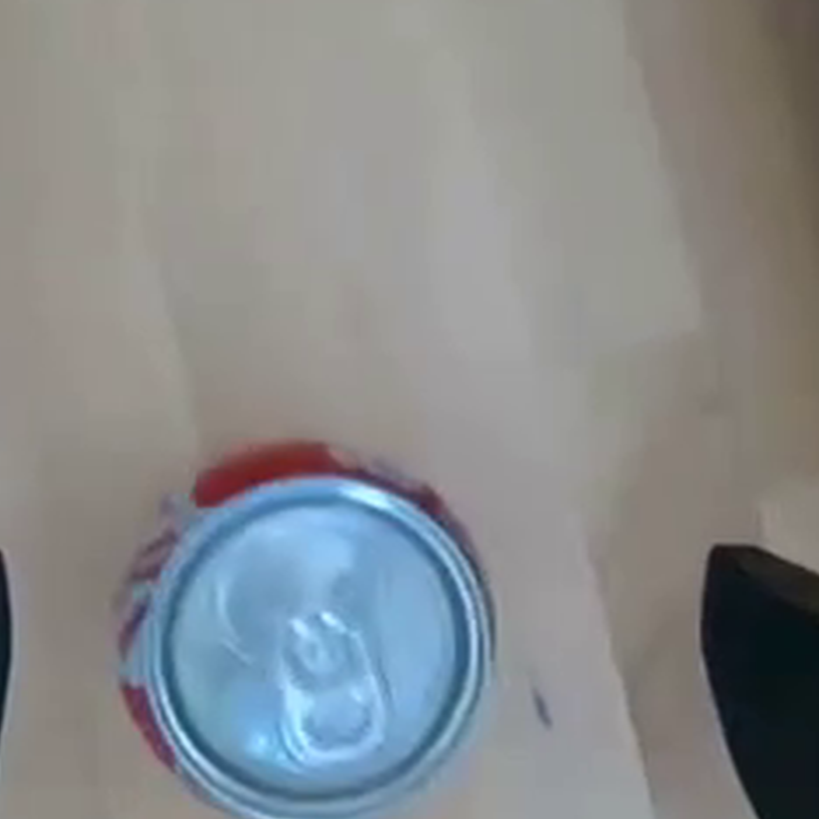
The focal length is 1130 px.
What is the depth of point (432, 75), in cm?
30.6
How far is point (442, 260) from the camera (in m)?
0.304
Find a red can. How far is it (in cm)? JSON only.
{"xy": [309, 649], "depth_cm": 17.4}
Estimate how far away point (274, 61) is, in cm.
30.4
